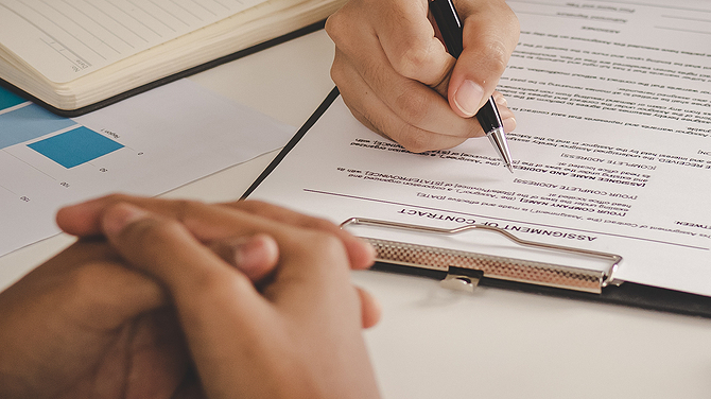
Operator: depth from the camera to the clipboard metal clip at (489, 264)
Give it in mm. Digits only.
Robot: 388
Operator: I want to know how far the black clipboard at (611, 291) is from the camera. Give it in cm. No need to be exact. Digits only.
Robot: 38
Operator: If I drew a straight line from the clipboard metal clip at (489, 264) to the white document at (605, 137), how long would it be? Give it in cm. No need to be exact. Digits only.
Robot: 11
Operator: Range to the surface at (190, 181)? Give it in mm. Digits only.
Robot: 461
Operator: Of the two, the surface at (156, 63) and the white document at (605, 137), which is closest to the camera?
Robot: white document at (605, 137)
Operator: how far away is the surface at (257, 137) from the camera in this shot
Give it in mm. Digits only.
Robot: 491
